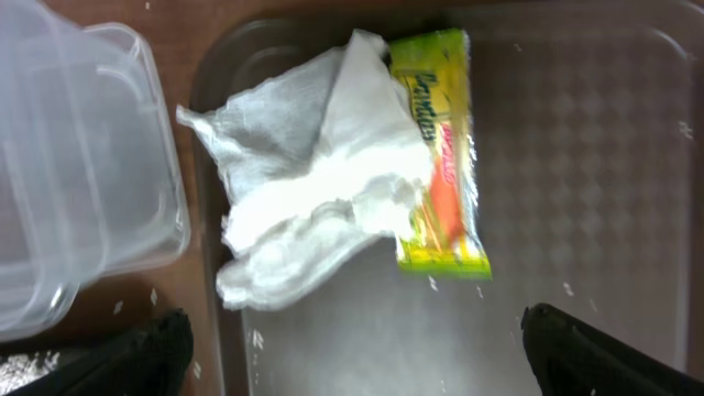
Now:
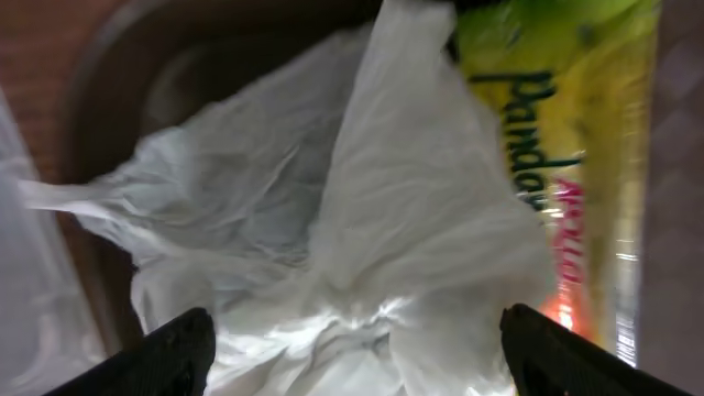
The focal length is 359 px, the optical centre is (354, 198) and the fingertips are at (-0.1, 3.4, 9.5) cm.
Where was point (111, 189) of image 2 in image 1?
[213, 121]
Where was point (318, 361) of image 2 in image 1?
[315, 221]
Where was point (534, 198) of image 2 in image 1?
[428, 132]
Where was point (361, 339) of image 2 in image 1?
[336, 206]
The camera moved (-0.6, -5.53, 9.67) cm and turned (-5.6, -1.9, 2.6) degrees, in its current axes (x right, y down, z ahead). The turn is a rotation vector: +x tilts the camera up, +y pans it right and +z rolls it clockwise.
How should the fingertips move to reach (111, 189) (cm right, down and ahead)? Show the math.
Same point in image 1: (213, 121)
Lens distortion: small
With the camera's turn undone = (213, 121) rotated by (5.6, 1.9, -2.6) degrees = (219, 91)
Disparity in x = 219 - 111 = 108 px
Pixels from centre = 219 - 354 = -135 px
Depth = (focal length * move right - pixels from centre * move ahead) / disparity = (359 * (-0.6) - (-135) * 9.67) / 108 = (-215.4 - (-1305.45)) / 108 = 1090.05 / 108 = 10.1 cm
Right of the camera = (x - centre x) * depth / focal length = (111 - 354) * 10.1 / 359 = -6.8 cm
Down from the camera = (y - centre y) * depth / focal length = (189 - 198) * 10.1 / 359 = -0.3 cm
From the fingertips = (right, down, depth) - fingertips = (-6.8, -0.3, 10.1) - (-0.1, 3.4, 9.5) = (-6.7, -3.7, 0.6) cm
Would closing now pinch that exact spot? no
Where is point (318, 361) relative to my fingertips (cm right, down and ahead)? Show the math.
Same point in image 1: (315, 221)
Lens distortion: small
With the camera's turn undone = (315, 221) rotated by (5.6, 1.9, -2.6) degrees = (327, 187)
Disparity in y = 187 - 361 = -174 px
Pixels from centre = 187 - 198 = -11 px
Depth = (focal length * move down - pixels from centre * move ahead) / disparity = (359 * (-5.53) - (-11) * 9.67) / (-174) = (-1985.27 - (-106.37)) / (-174) = -1878.9 / (-174) = 10.8 cm
Right of the camera = (x - centre x) * depth / focal length = (318 - 354) * 10.8 / 359 = -1.1 cm
Down from the camera = (y - centre y) * depth / focal length = (361 - 198) * 10.8 / 359 = 4.9 cm
From the fingertips = (right, down, depth) - fingertips = (-1.1, 4.9, 10.8) - (-0.1, 3.4, 9.5) = (-1.0, 1.5, 1.3) cm
Would closing now pinch that exact spot? no
